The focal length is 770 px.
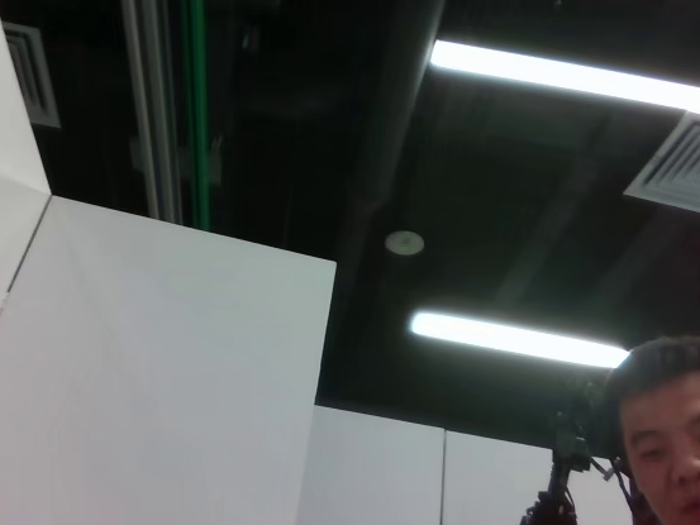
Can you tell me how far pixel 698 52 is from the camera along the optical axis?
2686mm

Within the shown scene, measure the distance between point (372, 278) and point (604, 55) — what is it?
2120 mm

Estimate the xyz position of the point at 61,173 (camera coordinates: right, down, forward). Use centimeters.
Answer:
(-124.0, -38.2, 328.8)

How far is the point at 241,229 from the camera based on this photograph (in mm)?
3986

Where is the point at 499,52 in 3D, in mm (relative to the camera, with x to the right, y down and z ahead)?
(519, -733, 2707)

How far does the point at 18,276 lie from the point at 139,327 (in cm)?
16.0

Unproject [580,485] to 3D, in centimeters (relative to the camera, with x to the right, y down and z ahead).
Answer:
(47.1, 45.7, 161.7)

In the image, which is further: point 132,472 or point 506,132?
point 506,132

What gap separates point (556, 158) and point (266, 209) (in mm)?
1382

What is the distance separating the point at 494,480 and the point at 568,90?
167.9cm

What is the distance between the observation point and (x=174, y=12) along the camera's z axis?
2.332 m

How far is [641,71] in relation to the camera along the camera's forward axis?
8.884 ft

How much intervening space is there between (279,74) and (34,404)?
2.228 metres

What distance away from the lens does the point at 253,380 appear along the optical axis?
0.937 meters

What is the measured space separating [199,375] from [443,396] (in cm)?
394.4

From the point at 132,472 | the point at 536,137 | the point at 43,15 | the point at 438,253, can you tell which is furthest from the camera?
the point at 438,253

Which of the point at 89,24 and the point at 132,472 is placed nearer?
the point at 132,472

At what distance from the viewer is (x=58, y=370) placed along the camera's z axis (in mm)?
887

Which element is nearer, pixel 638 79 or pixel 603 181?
pixel 638 79

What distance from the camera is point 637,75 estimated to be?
8.829 ft

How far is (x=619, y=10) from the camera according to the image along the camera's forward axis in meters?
2.600

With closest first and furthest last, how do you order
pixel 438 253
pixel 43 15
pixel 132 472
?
pixel 132 472 → pixel 43 15 → pixel 438 253

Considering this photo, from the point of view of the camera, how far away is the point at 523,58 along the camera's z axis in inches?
106.64
